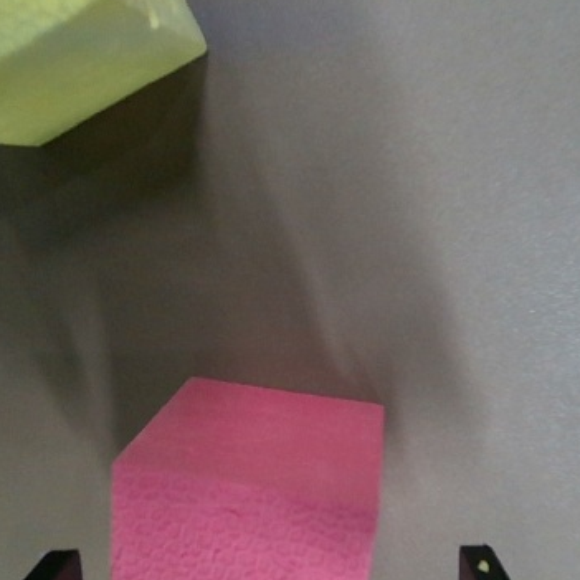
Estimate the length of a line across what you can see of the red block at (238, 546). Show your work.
Physical span: about 5.8 cm
Edges: (110, 528), (370, 565)
Apparent span = sqrt((370 - 110)^2 + (565 - 528)^2) = 263 px
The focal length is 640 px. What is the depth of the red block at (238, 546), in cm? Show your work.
Distance from the camera = focal length * physical span / apparent span = 640 * 5.8 / 263 = 14.1 cm
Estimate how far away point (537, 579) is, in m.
0.195
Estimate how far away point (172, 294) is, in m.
0.189
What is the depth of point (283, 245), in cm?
18.2
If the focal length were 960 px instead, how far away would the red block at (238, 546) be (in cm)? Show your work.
Distance from the camera = focal length * physical span / apparent span = 960 * 5.8 / 263 = 21.2 cm
